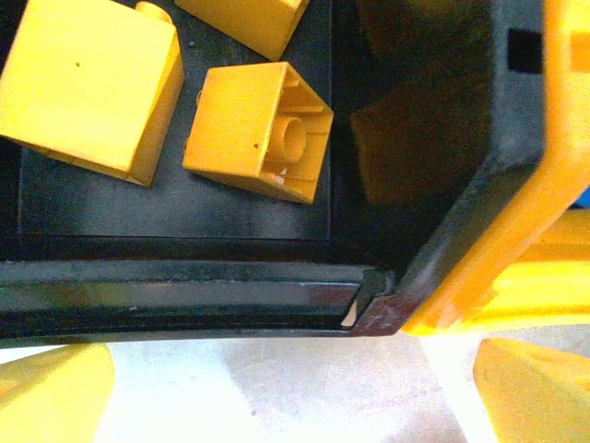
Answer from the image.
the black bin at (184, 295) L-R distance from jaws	Left 0.9 inches.
